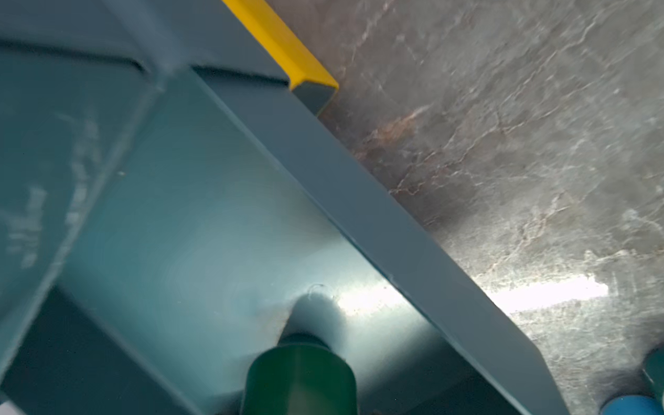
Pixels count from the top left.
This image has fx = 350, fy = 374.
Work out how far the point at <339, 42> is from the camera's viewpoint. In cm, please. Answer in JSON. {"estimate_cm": 20.9}
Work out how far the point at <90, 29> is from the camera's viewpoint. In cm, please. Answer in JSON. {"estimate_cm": 5.8}
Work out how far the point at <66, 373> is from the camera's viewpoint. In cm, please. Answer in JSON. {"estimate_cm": 16.4}
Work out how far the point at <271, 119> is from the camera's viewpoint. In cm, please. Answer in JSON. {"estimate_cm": 9.9}
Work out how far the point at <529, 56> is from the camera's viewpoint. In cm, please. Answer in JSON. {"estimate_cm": 19.0}
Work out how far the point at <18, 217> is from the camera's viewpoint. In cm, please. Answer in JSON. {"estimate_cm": 6.5}
